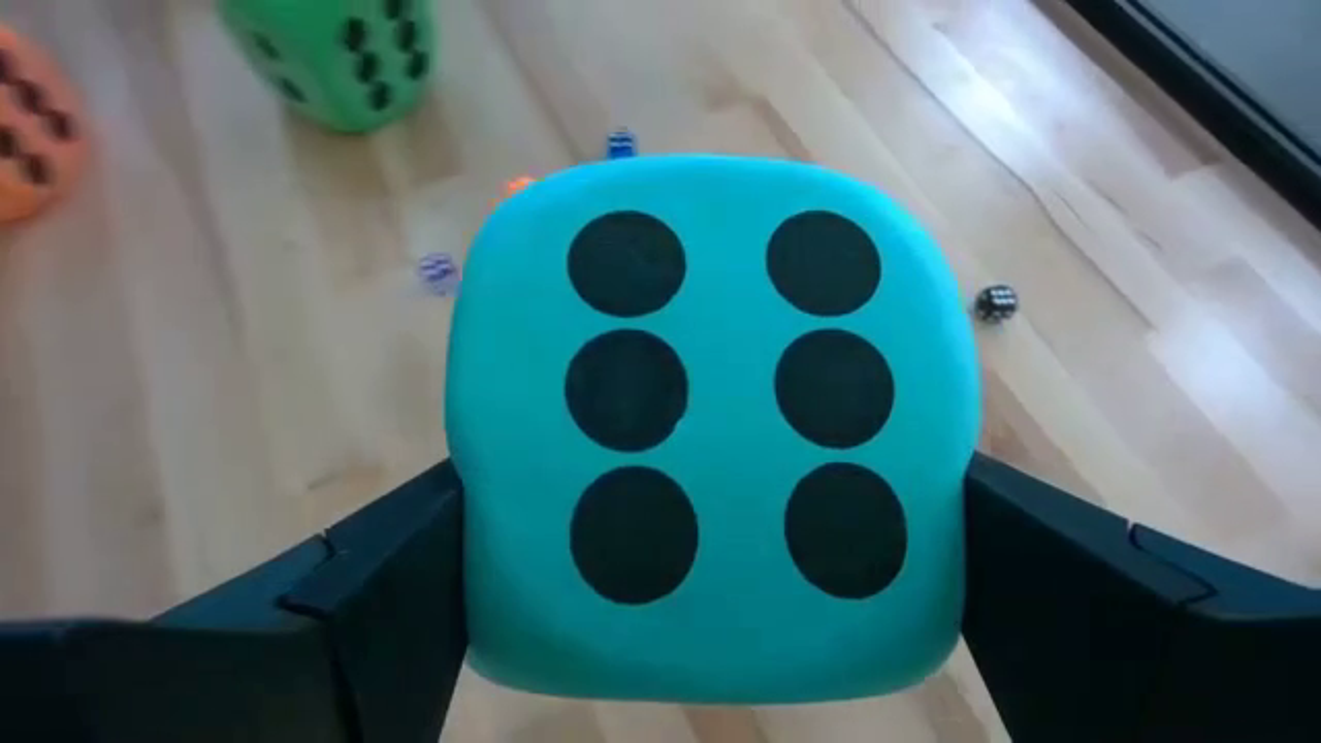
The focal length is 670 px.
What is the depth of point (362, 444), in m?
0.297
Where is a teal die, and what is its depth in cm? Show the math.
Location: (713, 405)
Endpoints: (713, 157), (713, 700)
Size in pixels = 700 - 157 = 543 px
Physical size ≈ 7.6 cm
Depth = focal length · physical size / size in pixels = 670 · 7.6 / 543 = 9.4 cm
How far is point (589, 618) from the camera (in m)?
0.085
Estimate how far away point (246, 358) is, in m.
0.314
